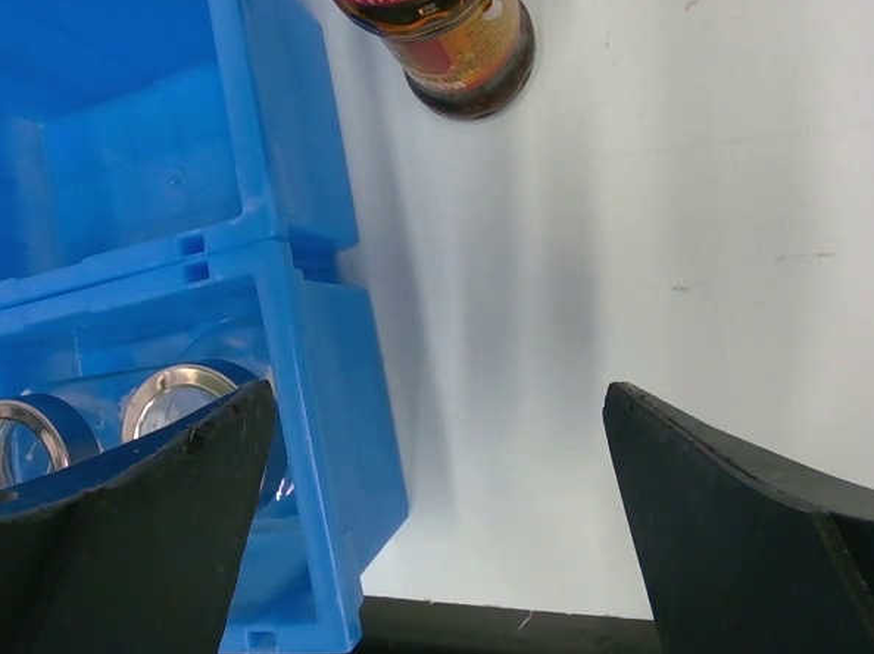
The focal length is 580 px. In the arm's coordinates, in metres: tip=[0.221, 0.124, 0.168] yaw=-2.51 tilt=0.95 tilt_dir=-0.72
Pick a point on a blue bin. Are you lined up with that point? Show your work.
Blue bin: pixel (152, 127)
Where the gripper would land if it went straight down: (529, 368)
Offset right in the image ≈ -0.228 m
Offset up in the image ≈ 0.148 m
Image right, in the arm's axes = (cos(yaw), sin(yaw)) = (cos(-2.51), sin(-2.51)) = (-0.807, -0.590)
Image up, in the arm's axes = (-sin(yaw), cos(yaw)) = (0.590, -0.807)
Move = offset right × image right + offset up × image up = -0.228 × (-0.807, -0.590) + 0.148 × (0.590, -0.807) = (0.271, 0.015) m
Goal = tip + move = (0.221, 0.124) + (0.271, 0.015) = (0.492, 0.139) m
Length of the move = √(0.271² + 0.015²) = 0.271 m
Lined up (within 0.02 m)? 0.271 ≥ 0.02, so no
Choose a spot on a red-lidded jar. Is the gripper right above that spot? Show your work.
Red-lidded jar: pixel (456, 30)
Where the gripper would land if it went straight down: (529, 368)
Offset right in the image ≈ -0.010 m
Offset up in the image ≈ 0.127 m
Image right, in the arm's axes = (cos(yaw), sin(yaw)) = (cos(-2.51), sin(-2.51)) = (-0.807, -0.590)
Image up, in the arm's axes = (-sin(yaw), cos(yaw)) = (0.590, -0.807)
Move = offset right × image right + offset up × image up = -0.010 × (-0.807, -0.590) + 0.127 × (0.590, -0.807) = (0.083, -0.097) m
Goal = tip + move = (0.221, 0.124) + (0.083, -0.097) = (0.304, 0.027) m
Length of the move = √(0.083² + (-0.097)²) = 0.128 m
Lined up (within 0.02 m)? 0.128 ≥ 0.02, so no
